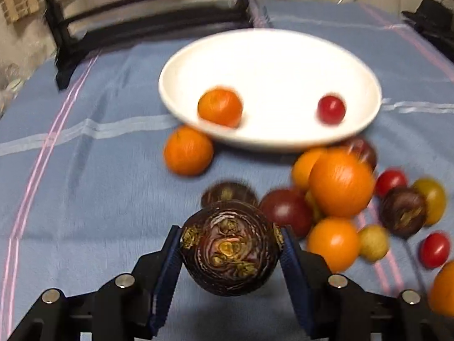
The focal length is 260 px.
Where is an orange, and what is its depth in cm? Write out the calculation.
Pixel: (188, 150)
Endpoints: (166, 142), (209, 163)
Size in the image = √((209 − 166)² + (163 − 142)²) = 48 px
Real size ≈ 4.2 cm
Distance = focal length × real size ÷ size in the image = 260 × 4.2 ÷ 48 = 22.8 cm
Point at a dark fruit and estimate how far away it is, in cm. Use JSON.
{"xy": [230, 245], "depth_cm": 10.1}
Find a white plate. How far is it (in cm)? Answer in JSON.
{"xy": [281, 73], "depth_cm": 32.1}
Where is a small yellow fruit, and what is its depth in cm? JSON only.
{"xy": [373, 238], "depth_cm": 15.8}
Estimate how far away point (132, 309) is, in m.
0.07
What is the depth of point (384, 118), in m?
0.26
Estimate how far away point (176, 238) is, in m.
0.11
